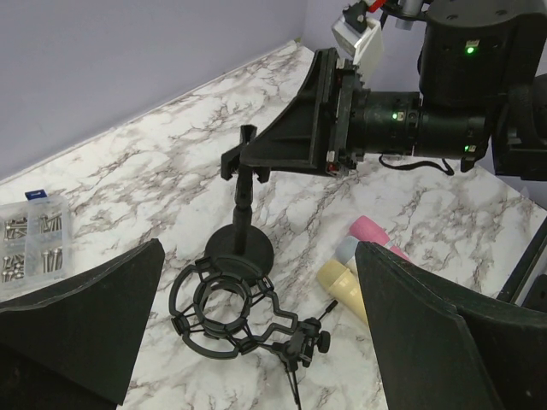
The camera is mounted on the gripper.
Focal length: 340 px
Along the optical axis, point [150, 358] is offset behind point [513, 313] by 37.6 cm.
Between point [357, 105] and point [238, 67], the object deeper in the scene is point [238, 67].
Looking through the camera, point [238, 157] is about 34.5 cm away.
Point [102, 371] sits 9.8 cm from the camera.
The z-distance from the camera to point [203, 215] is 57.2 cm.
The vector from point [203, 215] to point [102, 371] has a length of 48.0 cm.
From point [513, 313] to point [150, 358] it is 46.9 cm.
